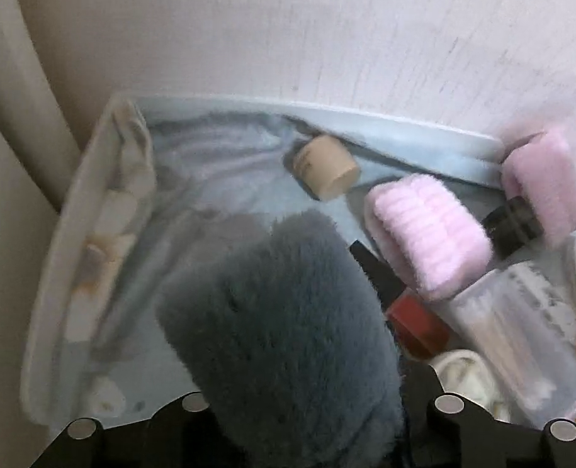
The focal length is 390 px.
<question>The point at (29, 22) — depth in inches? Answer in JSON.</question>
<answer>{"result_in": 7.2}</answer>
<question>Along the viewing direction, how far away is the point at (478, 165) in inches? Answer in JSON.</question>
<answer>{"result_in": 9.9}</answer>
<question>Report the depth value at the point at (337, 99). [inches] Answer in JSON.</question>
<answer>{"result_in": 9.4}</answer>
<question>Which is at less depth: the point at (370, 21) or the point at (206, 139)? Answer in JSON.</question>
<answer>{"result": "point at (370, 21)"}</answer>
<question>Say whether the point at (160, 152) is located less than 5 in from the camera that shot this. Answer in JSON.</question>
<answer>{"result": false}</answer>
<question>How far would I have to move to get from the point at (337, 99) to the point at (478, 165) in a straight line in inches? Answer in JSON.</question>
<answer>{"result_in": 4.4}</answer>
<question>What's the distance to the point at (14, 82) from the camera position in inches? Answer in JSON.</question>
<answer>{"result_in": 7.2}</answer>
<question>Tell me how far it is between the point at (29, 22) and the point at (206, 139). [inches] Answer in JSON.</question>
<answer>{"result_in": 6.0}</answer>
